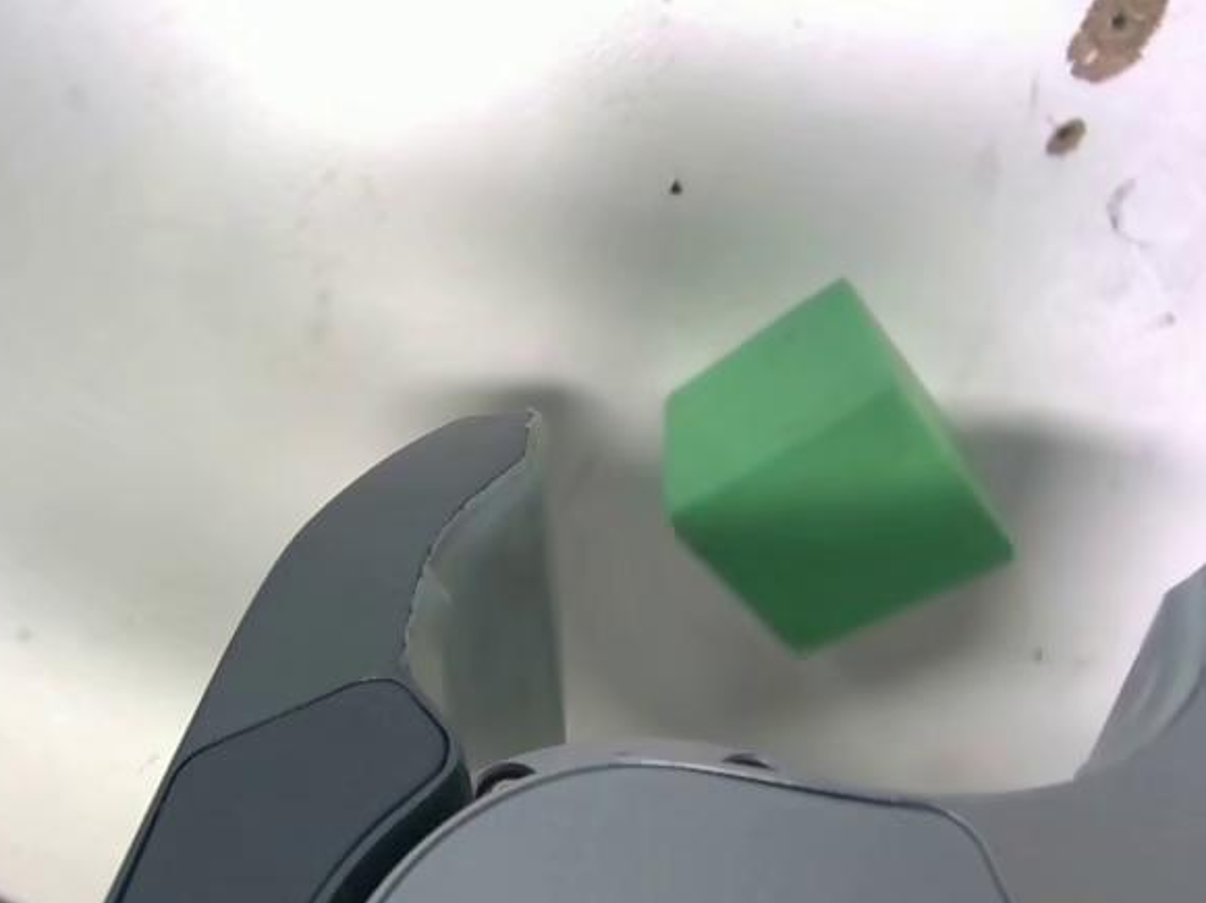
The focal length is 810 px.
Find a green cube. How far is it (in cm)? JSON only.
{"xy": [820, 484], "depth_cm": 11.8}
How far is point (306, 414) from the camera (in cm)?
17.4
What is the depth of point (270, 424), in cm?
17.7
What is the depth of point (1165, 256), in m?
0.134
